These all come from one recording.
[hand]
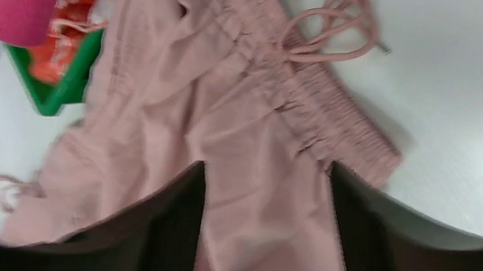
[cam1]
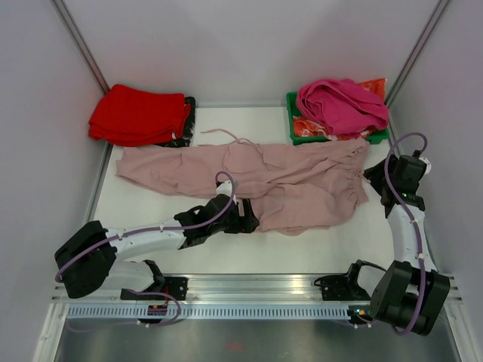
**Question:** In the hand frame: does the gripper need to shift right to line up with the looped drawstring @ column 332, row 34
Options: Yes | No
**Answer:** Yes

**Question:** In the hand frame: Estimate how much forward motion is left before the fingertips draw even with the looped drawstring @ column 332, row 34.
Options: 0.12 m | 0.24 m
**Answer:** 0.12 m

